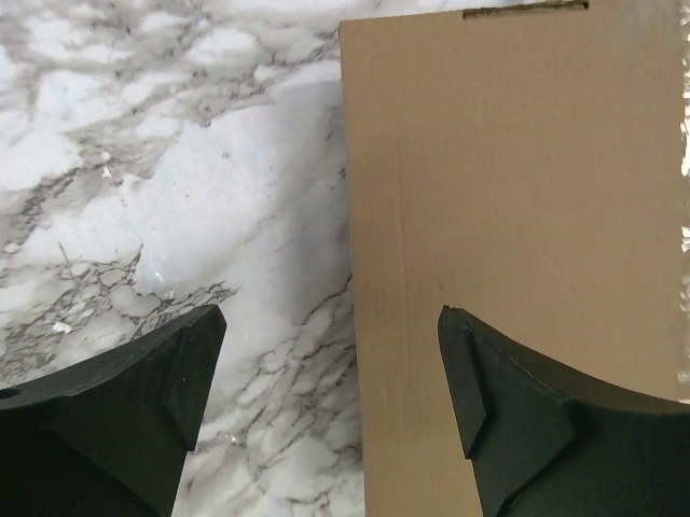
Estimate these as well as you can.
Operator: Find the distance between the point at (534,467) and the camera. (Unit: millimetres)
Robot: 76 millimetres.
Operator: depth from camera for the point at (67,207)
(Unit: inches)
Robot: 8.8 inches.
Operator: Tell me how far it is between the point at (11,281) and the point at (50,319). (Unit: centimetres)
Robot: 2.6 centimetres.
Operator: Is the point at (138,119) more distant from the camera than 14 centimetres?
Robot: Yes.
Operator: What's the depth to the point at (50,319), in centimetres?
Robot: 22.0 centimetres.
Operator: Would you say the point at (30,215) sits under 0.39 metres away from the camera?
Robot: Yes.
